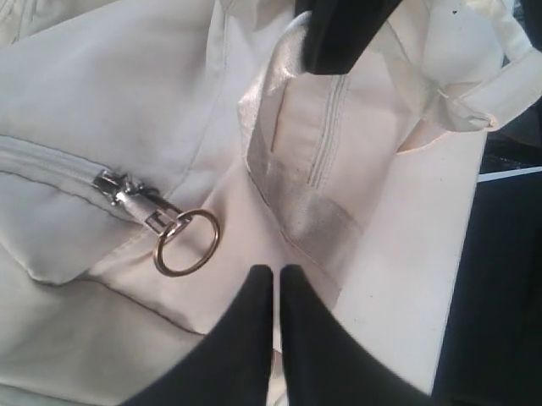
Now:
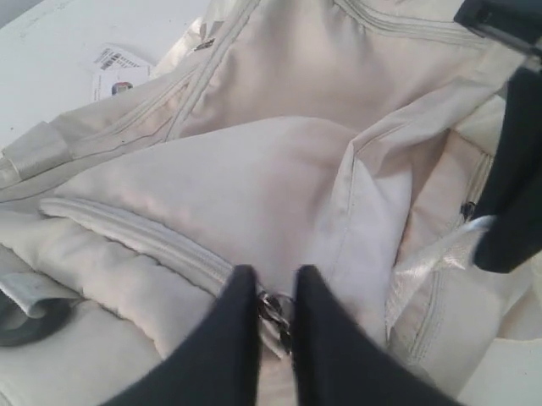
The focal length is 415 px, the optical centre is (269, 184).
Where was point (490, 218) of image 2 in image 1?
[306, 14]
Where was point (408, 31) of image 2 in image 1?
out of view
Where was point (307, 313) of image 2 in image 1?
on the gripper
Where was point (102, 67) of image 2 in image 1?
out of view
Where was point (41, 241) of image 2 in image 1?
out of view
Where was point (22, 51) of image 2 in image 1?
out of view
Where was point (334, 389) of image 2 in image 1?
on the gripper
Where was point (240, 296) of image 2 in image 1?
on the gripper
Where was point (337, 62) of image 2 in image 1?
out of view
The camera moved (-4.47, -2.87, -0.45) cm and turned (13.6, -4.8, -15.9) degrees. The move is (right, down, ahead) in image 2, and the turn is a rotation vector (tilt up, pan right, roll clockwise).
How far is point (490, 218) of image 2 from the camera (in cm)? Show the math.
In image 1: (306, 14)
Lens distortion: small
With the camera's turn undone = (306, 14) rotated by (-13.6, 4.8, 15.9) degrees = (368, 138)
Disparity in x = 368 − 490 = -122 px
Pixels from centre = 368 − 269 = 99 px
Depth = (focal length × move right − pixels from centre × move ahead) ÷ disparity = (415 × (-4.47) − 99 × (-0.45)) ÷ (-122) = (-1855.05 − (-44.55)) ÷ (-122) = -1810.5 ÷ (-122) = 14.8 cm
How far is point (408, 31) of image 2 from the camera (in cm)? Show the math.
In image 1: out of view, so can't triangulate
Depth ≈ 36.0 cm
